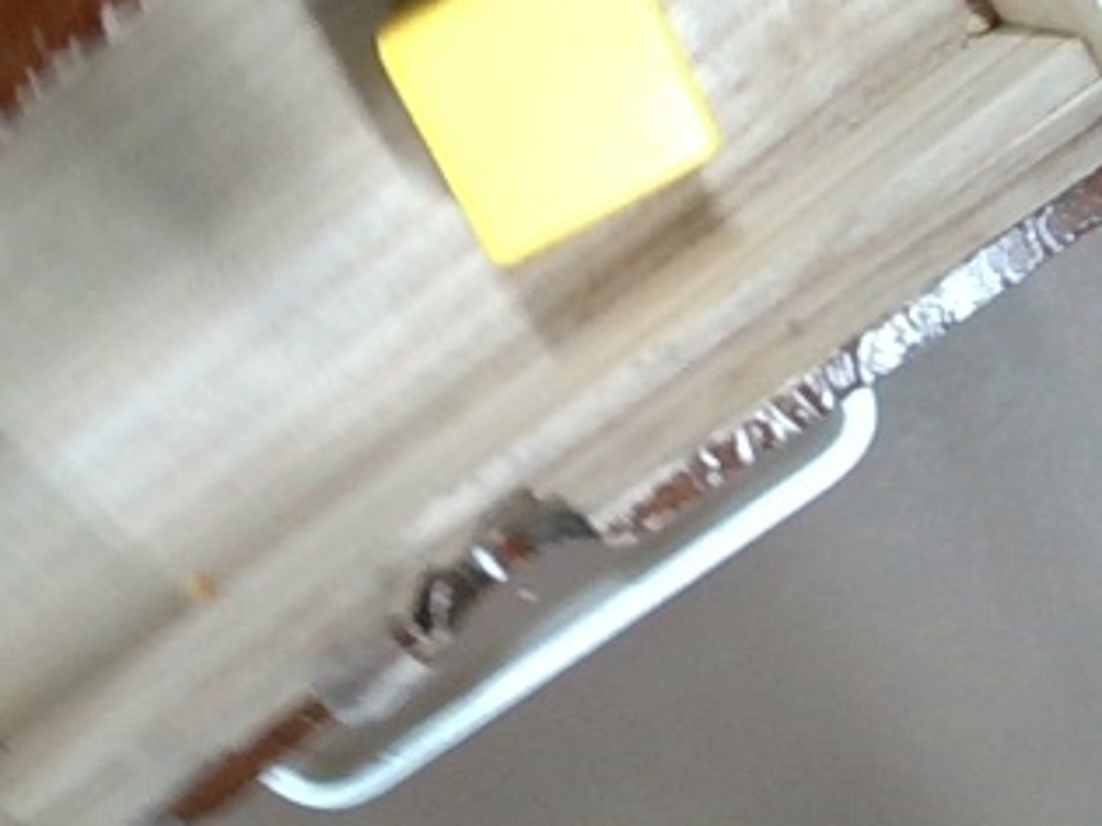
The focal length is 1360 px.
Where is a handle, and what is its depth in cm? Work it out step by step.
Location: (355, 768)
Opposite edges: (296, 801), (877, 423)
Apparent size = √((877 - 296)² + (801 - 423)²) = 693 px
Physical size ≈ 16.6 cm
Distance = focal length × physical size / apparent size = 1360 × 16.6 / 693 = 32.6 cm
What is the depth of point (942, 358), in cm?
43.8
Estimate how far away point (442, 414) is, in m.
0.316
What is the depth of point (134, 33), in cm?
28.7
